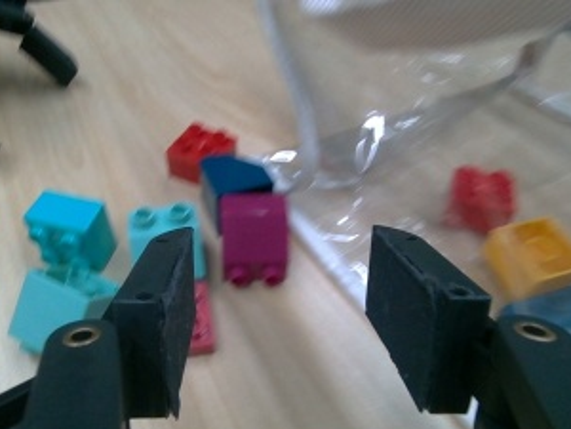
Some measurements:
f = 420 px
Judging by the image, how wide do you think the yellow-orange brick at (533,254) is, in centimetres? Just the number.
3.9
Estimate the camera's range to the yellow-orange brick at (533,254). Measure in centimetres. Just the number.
19.8
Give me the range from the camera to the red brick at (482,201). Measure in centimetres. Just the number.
21.6
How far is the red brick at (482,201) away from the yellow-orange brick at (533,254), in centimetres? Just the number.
3.6
